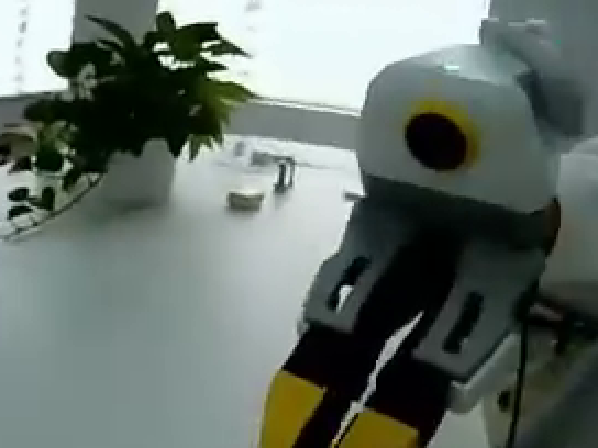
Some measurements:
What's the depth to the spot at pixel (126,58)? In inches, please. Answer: 30.0 in or so.
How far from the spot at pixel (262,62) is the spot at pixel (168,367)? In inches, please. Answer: 90.7 in or so.
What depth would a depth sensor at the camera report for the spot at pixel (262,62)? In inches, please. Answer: Its depth is about 96.1 in.
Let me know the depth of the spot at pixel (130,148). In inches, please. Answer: Estimated at 28.9 in.
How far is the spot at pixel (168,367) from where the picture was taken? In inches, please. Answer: Approximately 14.8 in.
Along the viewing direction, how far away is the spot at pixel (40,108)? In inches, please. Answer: It's about 28.4 in away.
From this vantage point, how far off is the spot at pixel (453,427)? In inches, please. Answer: 13.5 in.
